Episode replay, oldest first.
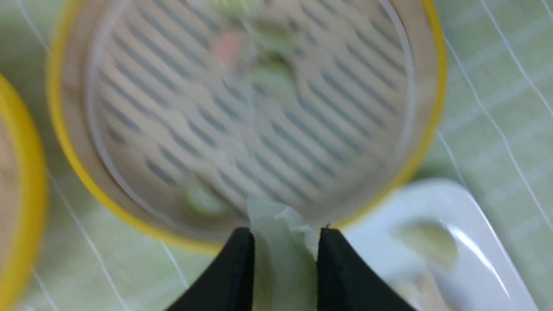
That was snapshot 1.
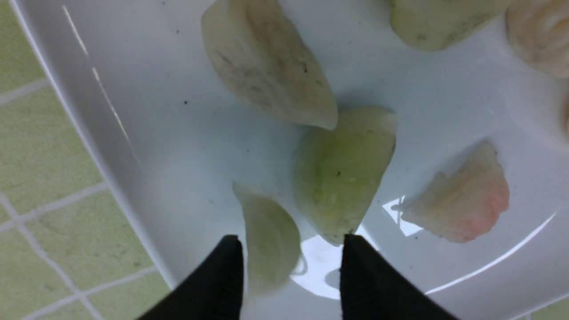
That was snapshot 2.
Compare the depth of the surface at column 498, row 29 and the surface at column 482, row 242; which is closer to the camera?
the surface at column 498, row 29
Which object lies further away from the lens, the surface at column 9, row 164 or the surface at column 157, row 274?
the surface at column 157, row 274
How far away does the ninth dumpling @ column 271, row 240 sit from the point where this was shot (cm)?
roughly 16.1 centimetres
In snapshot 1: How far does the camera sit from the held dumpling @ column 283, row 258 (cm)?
roughly 11.9 centimetres
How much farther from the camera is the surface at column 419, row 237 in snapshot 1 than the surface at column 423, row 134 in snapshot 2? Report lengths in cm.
15.3 centimetres
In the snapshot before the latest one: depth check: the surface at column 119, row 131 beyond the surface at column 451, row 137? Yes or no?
no
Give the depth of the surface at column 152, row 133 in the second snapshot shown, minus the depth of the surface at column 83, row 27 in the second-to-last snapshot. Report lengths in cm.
-11.4 centimetres
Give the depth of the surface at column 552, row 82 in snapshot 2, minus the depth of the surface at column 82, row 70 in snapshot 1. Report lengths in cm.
-10.2 centimetres
